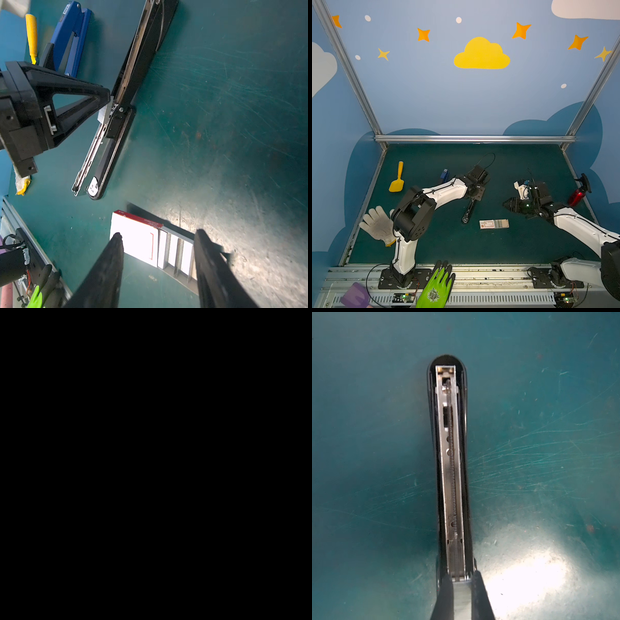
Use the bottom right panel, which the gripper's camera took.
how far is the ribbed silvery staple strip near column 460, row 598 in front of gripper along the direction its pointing 0.008m.
